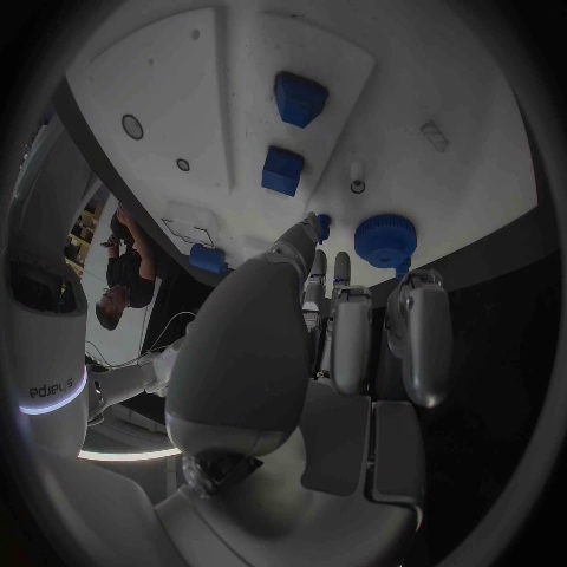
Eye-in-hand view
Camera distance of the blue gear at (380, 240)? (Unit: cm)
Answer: 11.9 centimetres
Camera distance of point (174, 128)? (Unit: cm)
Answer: 7.0 centimetres
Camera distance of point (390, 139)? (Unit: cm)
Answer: 6.4 centimetres
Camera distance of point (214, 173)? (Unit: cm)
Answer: 10.6 centimetres
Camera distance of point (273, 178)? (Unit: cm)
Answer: 8.3 centimetres
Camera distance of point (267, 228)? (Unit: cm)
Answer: 17.8 centimetres
